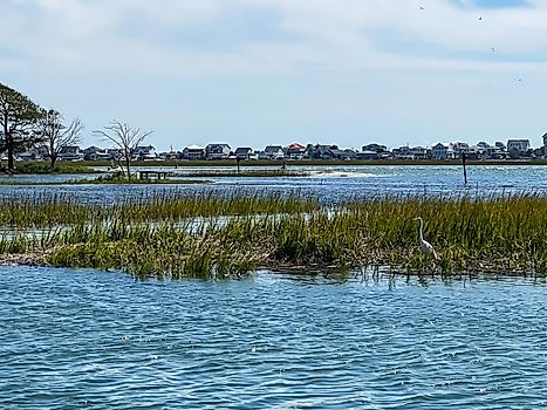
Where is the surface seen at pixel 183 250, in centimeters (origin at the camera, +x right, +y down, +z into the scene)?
(-194, 97, 2395)

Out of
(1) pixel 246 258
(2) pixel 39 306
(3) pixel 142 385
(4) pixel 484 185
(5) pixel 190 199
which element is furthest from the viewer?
(4) pixel 484 185

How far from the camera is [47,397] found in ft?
40.3

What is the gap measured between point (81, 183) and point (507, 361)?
62221 mm

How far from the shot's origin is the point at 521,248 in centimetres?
2348

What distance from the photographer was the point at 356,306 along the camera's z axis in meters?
18.5

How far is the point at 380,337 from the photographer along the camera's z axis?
15754mm

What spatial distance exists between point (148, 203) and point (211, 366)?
26.0 meters

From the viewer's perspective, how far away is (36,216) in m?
34.3

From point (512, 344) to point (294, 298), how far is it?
516 centimetres

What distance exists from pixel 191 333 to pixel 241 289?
4.53 m

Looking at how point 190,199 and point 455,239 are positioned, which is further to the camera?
point 190,199

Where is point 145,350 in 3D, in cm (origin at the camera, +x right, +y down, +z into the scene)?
(-170, 195, 1483)

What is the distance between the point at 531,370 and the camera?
536 inches

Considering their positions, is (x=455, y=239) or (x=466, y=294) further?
(x=455, y=239)

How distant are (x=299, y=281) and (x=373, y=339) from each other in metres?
6.03

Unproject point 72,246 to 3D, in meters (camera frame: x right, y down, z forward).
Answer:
(-4.47, 0.93, 24.82)

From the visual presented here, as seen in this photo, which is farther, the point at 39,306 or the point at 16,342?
the point at 39,306

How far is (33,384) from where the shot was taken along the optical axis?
12869 mm

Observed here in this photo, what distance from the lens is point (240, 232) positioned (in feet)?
83.5

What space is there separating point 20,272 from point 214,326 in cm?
747

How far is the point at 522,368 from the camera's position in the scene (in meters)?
13.7

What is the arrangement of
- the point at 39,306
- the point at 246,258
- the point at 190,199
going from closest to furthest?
the point at 39,306 < the point at 246,258 < the point at 190,199
